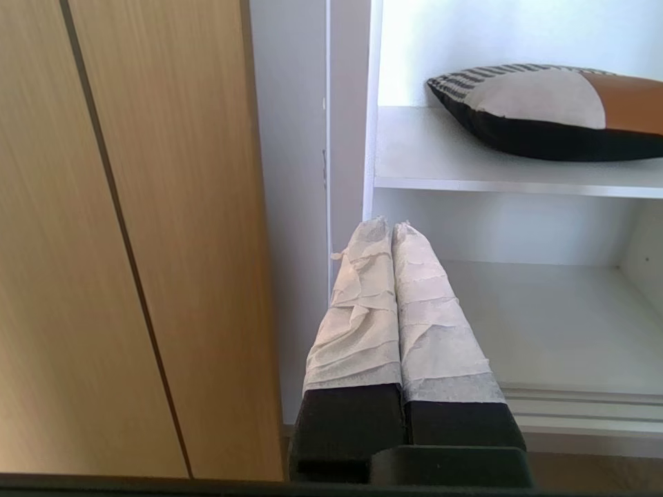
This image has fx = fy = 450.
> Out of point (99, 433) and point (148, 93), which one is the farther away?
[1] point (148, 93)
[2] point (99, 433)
2
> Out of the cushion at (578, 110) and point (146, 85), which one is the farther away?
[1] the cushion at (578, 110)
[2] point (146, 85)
1
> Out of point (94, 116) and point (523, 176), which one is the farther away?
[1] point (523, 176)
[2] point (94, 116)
1
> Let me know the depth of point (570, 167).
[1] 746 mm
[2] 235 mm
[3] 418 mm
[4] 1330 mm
1
